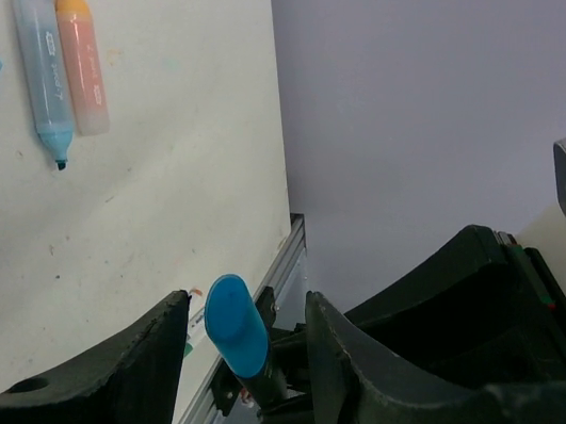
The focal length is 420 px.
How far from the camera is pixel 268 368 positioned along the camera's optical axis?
0.161 metres

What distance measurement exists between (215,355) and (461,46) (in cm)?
53.8

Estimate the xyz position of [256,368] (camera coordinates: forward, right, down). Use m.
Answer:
(0.153, -0.010, 0.058)

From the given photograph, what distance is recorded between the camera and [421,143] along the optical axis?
675 millimetres

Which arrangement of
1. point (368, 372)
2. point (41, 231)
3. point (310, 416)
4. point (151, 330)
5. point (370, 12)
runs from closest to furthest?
point (368, 372)
point (151, 330)
point (310, 416)
point (41, 231)
point (370, 12)

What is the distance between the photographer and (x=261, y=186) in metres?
0.625

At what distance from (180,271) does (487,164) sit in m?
0.506

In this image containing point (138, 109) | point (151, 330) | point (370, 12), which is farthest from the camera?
point (370, 12)

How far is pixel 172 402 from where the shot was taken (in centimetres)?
11.6

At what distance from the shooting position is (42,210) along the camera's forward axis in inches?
10.40

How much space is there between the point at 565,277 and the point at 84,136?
0.294 meters

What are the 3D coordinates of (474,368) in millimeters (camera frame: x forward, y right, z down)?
(155, 72, 59)

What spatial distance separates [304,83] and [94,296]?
0.494m

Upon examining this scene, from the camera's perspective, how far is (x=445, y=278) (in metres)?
0.177

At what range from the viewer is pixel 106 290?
1.069 ft

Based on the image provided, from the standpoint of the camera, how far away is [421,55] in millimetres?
612

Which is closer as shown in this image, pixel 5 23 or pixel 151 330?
pixel 151 330

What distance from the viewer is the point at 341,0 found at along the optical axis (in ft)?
1.990

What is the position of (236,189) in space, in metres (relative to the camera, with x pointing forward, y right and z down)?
(0.539, -0.061, -0.029)

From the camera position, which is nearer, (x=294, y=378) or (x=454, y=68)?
(x=294, y=378)

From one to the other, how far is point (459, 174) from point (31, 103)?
2.024 feet

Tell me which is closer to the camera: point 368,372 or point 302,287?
point 368,372

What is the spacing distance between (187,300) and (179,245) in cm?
29.2
